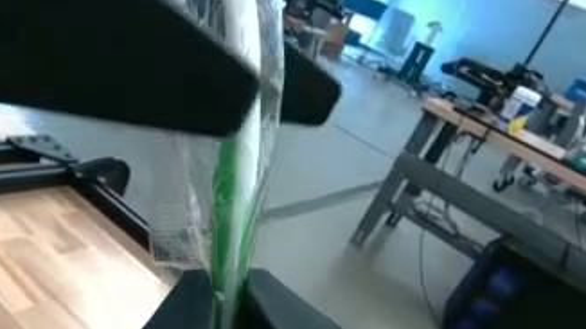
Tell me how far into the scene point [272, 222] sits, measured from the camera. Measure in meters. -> 2.85 m.
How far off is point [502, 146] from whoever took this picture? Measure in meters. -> 2.70 m.
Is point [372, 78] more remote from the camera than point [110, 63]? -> Yep.
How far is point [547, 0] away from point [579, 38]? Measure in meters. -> 0.35 m.
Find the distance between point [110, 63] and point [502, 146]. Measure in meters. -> 2.76 m.
